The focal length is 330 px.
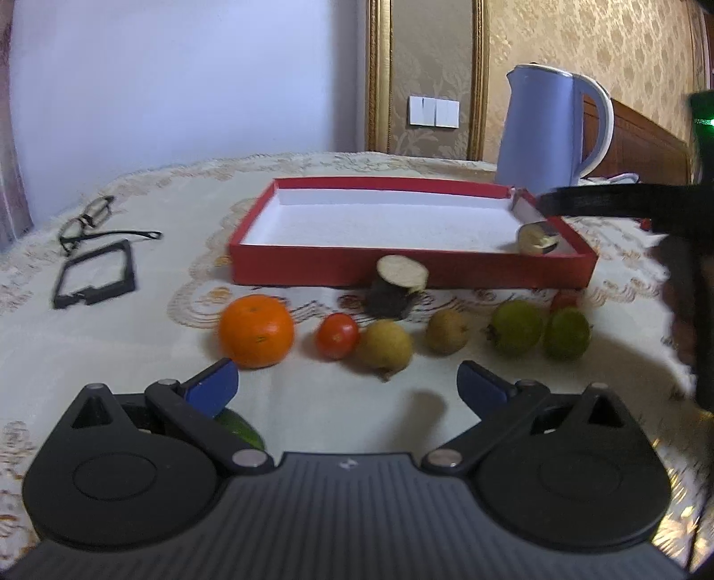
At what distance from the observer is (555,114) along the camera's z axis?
1.275 feet

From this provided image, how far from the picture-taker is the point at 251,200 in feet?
1.374

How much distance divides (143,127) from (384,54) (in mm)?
727

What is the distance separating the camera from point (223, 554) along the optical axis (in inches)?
1.34

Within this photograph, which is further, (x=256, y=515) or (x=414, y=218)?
(x=414, y=218)

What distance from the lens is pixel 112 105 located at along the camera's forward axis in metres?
0.706

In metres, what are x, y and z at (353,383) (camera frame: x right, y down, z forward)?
(0.002, 0.053, 0.168)

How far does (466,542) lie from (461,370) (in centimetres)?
9.5

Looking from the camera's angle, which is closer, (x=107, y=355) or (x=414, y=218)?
(x=107, y=355)

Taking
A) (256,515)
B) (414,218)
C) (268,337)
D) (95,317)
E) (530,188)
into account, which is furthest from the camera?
(530,188)

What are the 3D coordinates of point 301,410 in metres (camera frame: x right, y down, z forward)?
(-0.023, 0.062, 0.152)

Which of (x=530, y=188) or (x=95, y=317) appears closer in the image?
(x=95, y=317)

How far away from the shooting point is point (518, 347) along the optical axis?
0.174 meters

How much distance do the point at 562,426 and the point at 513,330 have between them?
12.0 centimetres

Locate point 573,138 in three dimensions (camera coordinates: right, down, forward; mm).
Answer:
(355, -226, 401)

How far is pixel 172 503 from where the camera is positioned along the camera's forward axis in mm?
42

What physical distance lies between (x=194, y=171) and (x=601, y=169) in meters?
1.467

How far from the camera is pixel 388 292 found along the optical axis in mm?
204

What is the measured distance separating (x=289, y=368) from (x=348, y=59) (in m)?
0.968

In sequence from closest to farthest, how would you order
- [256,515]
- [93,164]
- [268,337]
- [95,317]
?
[256,515] → [268,337] → [95,317] → [93,164]

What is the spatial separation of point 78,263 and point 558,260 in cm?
46.8

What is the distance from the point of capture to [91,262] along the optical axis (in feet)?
0.916

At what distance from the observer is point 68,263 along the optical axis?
269 millimetres
